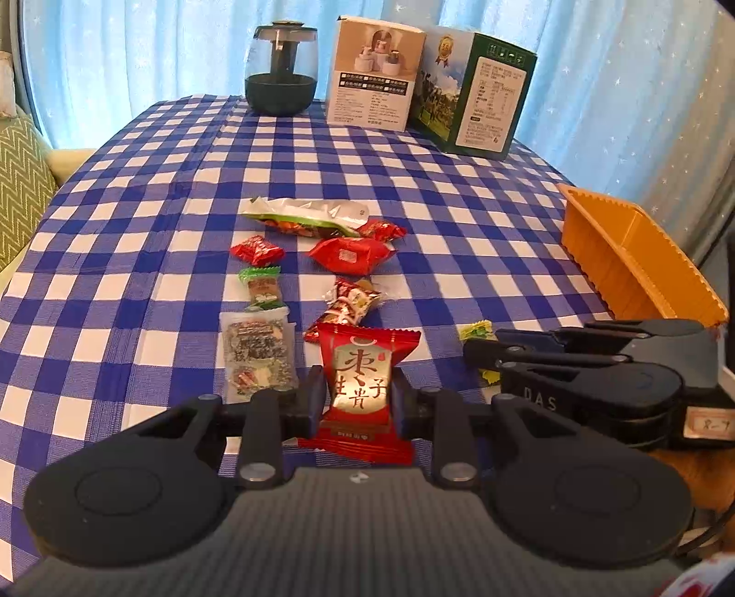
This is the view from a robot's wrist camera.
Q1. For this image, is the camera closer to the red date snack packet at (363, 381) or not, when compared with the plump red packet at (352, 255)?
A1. yep

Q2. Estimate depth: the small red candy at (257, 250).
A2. 247 millimeters

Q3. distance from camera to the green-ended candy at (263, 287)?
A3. 228 millimeters

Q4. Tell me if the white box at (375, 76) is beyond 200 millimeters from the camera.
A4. yep

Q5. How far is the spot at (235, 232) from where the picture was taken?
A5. 284 millimeters

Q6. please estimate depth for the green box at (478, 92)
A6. 425 millimeters

